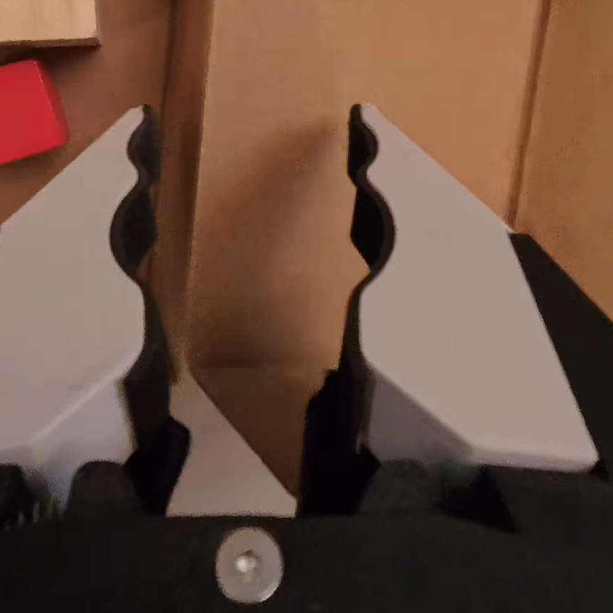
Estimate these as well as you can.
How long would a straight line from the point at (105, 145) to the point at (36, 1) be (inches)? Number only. 2.0
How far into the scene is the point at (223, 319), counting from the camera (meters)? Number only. 0.156
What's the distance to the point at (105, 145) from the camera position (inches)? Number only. 4.2
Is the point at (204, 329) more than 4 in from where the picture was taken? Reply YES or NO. YES
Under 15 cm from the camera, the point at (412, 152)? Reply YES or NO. YES
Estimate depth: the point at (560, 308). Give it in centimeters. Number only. 8.6
